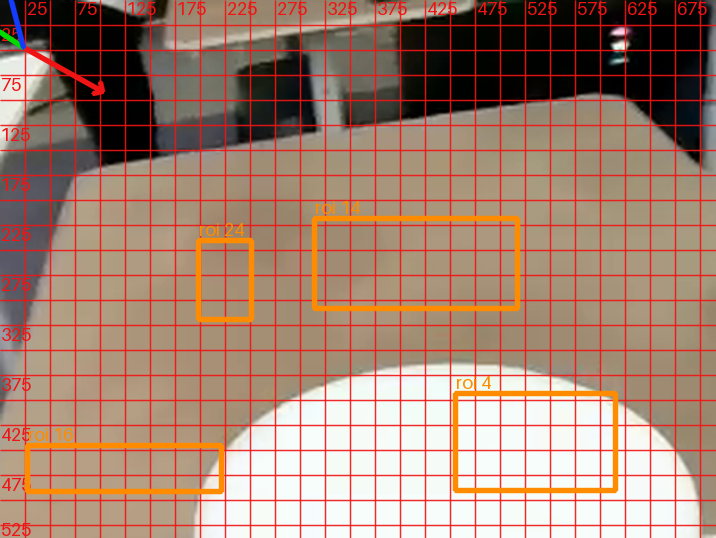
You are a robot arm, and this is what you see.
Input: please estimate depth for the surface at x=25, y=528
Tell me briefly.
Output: Estimated at 0.548m.
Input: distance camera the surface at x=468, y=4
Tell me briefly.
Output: Roughly 1.803m from the viewpoint.
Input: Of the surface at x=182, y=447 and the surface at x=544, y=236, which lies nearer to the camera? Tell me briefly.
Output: The surface at x=182, y=447, by the look of it.
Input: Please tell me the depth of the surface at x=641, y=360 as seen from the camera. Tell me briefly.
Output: I'd estimate 0.623m.
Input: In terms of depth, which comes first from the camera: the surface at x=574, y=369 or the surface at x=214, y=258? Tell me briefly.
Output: It looks like the surface at x=574, y=369 is nearer.
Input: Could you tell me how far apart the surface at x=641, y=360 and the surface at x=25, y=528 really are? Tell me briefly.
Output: About 0.402m.
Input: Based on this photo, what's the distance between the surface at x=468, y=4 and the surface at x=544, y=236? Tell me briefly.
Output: I get 1.131m.
